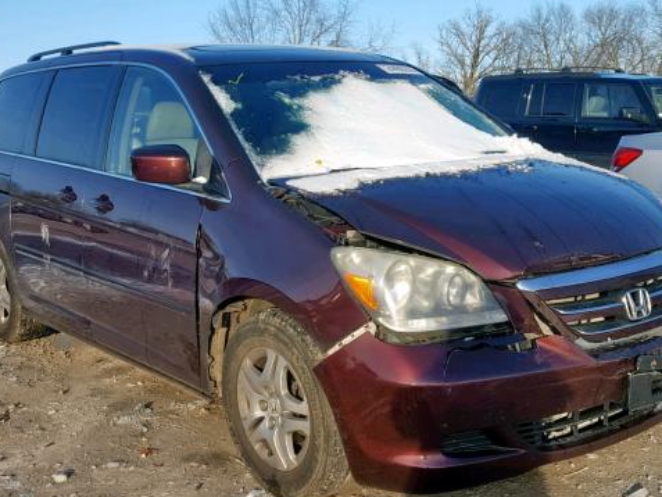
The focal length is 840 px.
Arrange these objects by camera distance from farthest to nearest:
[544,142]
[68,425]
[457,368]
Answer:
[544,142], [68,425], [457,368]

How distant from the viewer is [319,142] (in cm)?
377

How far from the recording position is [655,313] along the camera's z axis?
10.2ft

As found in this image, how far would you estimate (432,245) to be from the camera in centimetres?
294

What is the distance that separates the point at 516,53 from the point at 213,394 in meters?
61.0

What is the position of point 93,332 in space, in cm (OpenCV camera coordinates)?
(-123, 43, 438)

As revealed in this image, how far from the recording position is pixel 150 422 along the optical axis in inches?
165

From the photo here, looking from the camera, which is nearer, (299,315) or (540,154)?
(299,315)

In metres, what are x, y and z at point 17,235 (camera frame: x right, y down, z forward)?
(-1.87, -0.08, 5.05)

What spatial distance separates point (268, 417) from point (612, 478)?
55.0 inches

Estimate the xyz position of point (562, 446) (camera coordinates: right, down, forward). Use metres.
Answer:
(0.80, 0.68, 2.92)

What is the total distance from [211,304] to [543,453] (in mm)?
1397

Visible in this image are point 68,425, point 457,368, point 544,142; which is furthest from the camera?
point 544,142

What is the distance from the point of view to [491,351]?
2786mm

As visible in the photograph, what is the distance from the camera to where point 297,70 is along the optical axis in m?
4.20

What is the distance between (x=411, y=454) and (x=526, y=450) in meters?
0.40

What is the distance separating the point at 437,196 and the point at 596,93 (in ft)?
25.0

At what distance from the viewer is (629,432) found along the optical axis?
3079mm

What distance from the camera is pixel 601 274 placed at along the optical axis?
2.98 m

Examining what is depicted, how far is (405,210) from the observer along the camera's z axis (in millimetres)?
3129

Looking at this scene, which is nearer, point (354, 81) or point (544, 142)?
point (354, 81)

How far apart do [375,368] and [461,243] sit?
1.77ft

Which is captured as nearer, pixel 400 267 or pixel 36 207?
pixel 400 267
